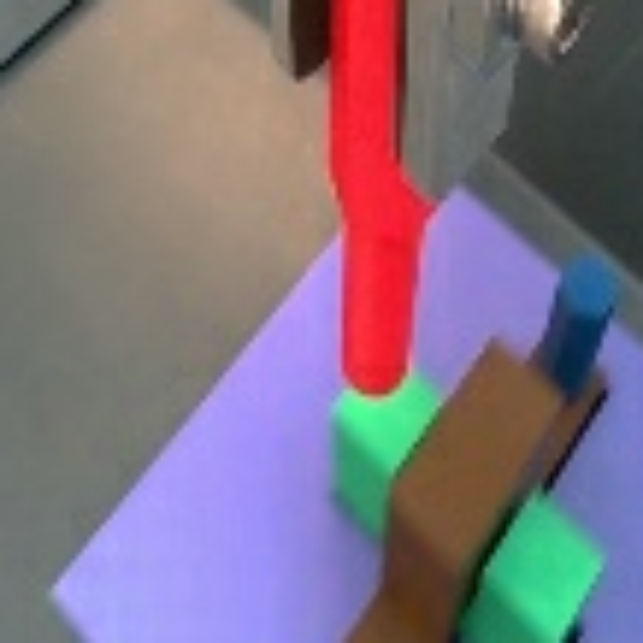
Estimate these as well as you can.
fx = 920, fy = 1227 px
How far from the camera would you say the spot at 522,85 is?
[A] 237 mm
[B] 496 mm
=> [B]
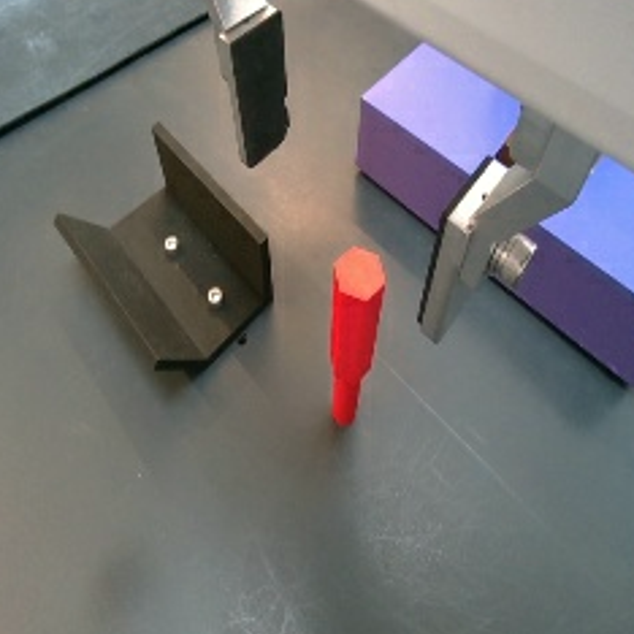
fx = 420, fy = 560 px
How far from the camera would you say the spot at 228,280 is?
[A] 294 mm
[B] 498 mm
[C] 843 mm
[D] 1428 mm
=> [A]
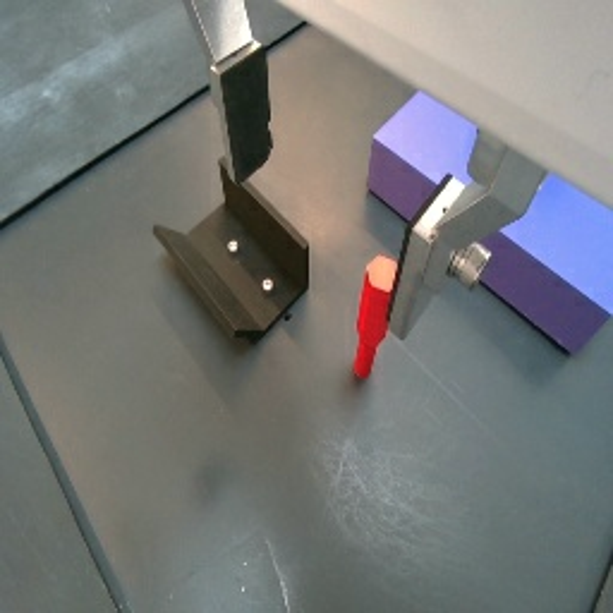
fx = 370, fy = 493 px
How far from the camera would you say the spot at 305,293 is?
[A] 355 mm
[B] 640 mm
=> [A]
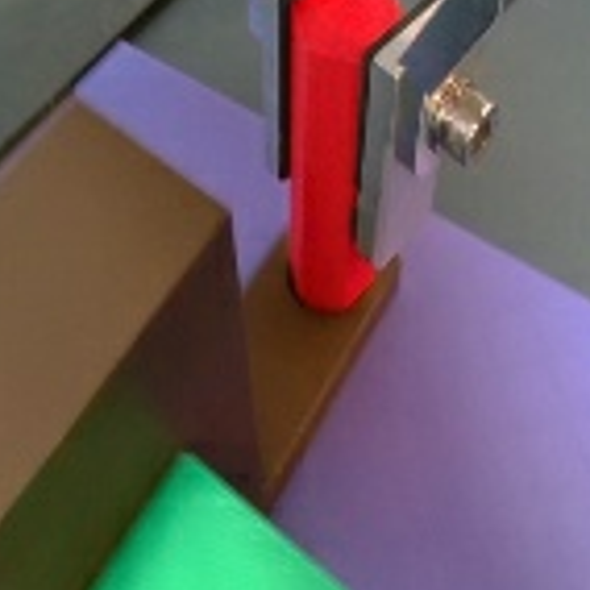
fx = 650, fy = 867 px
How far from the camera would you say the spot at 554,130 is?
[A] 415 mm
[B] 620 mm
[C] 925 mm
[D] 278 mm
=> [D]
